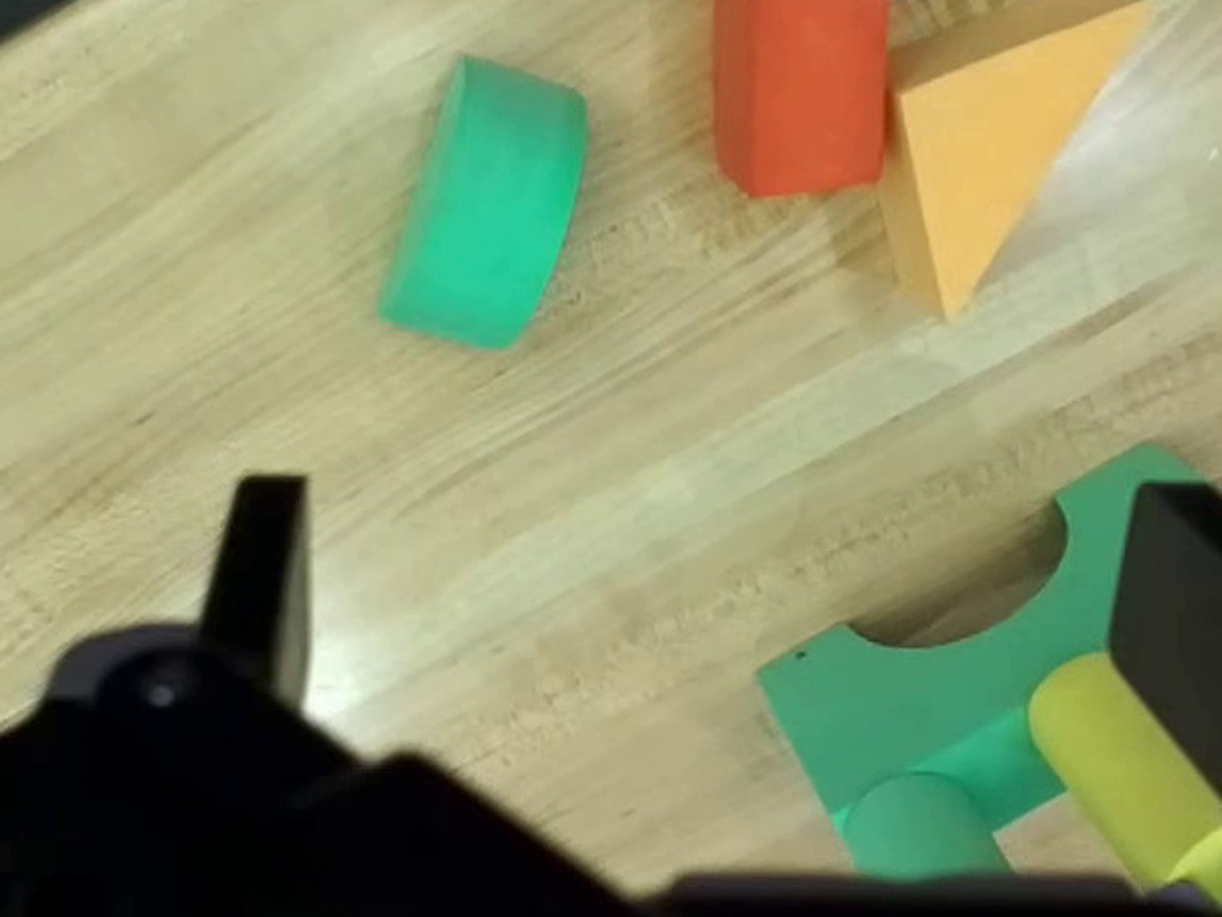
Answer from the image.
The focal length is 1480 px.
How far is the green half-round at (484, 203) located from the tan wedge at (1002, 128), in cm? A rough figure will do.
=> 14 cm.
Jaw opening for the green half-round, in cm? A rough figure will do.
=> 4 cm.
What does the green half-round measure lengthwise, in cm? A rough figure will do.
=> 8 cm.
From where this photo was taken, how far away is the tan wedge, in cm? A rough figure will do.
=> 40 cm.
Give me the range from the camera to the red block. Measure in cm. A rough figure will do.
=> 38 cm.
